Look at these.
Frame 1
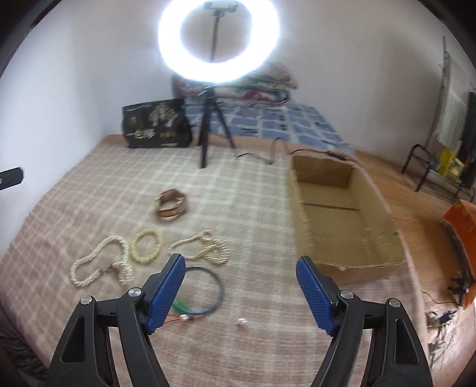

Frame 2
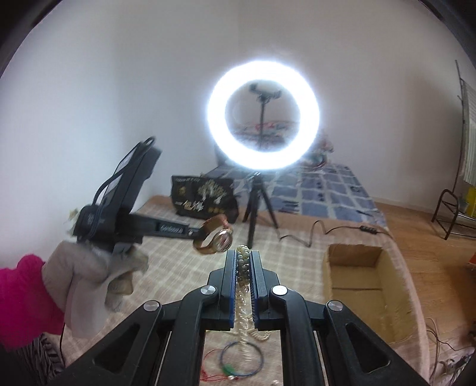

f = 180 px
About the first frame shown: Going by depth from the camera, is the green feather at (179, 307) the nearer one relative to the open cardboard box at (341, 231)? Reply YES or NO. YES.
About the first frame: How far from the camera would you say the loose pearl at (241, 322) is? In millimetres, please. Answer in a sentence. The depth is 186 mm.
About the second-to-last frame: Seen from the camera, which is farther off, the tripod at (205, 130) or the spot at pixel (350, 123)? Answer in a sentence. That's the spot at pixel (350, 123).
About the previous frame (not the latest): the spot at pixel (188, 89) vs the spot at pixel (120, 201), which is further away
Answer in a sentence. The spot at pixel (188, 89) is deeper.
